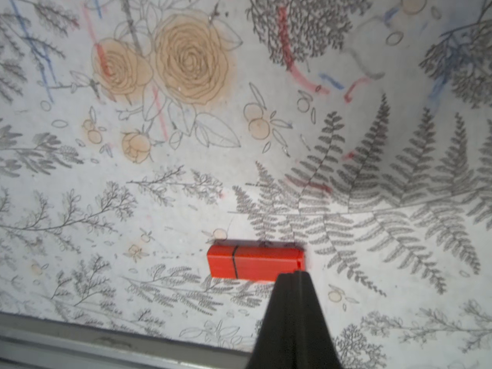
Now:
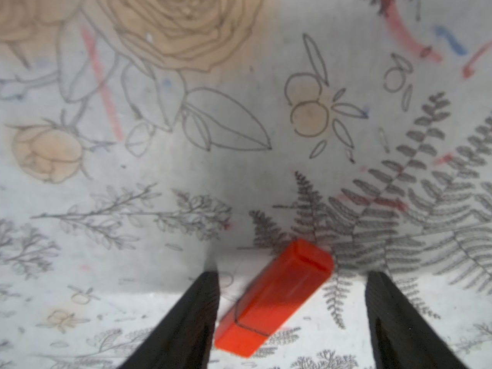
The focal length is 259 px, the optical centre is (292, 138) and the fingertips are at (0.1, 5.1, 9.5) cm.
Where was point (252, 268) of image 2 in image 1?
[237, 228]
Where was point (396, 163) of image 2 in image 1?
[317, 158]
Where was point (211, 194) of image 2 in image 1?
[211, 173]
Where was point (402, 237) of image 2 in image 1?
[334, 214]
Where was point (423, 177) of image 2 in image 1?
[337, 168]
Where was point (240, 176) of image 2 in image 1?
[225, 163]
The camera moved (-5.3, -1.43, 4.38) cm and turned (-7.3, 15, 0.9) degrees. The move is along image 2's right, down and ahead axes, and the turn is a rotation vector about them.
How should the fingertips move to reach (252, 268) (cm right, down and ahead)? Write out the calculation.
Match in image 1: (237, 228)
Lens distortion: small
Without the rotation = (237, 228) rotated by (7.3, -15, -0.9) degrees = (165, 200)
Parallax in x = 165 - 252 = -87 px
Pixels from centre = 165 - 292 = -127 px
Depth = (focal length × move right - pixels from centre × move ahead) / parallax = (259 × (-5.3) - (-127) × 4.38) / (-87) = (-1372.7 - (-556.26)) / (-87) = -816.44 / (-87) = 9.4 cm
Right of the camera ≈ -1.5 cm
Down from the camera ≈ 4.4 cm
From the fingertips = (right, down, depth) - fingertips = (-1.5, 4.4, 9.4) - (0.1, 5.1, 9.5) = (-1.6, -0.7, -0.1) cm
Between the fingers? yes
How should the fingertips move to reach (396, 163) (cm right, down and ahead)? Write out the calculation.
Match in image 1: (317, 158)
Lens distortion: small
Without the rotation = (317, 158) rotated by (7.3, -15, -0.9) degrees = (249, 125)
Parallax in x = 249 - 396 = -147 px
Pixels from centre = 249 - 292 = -43 px
Depth = (focal length × move right - pixels from centre × move ahead) / parallax = (259 × (-5.3) - (-43) × 4.38) / (-147) = (-1372.7 - (-188.34)) / (-147) = -1184.36 / (-147) = 8.1 cm
Right of the camera = (x - centre x) × depth / focal length = (396 - 292) × 8.1 / 259 = 3.3 cm
Down from the camera = (y - centre y) × depth / focal length = (163 - 138) × 8.1 / 259 = 0.8 cm
From the fingertips = (right, down, depth) - fingertips = (3.3, 0.8, 8.1) - (0.1, 5.1, 9.5) = (3.2, -4.3, -1.4) cm
Between the fingers? no
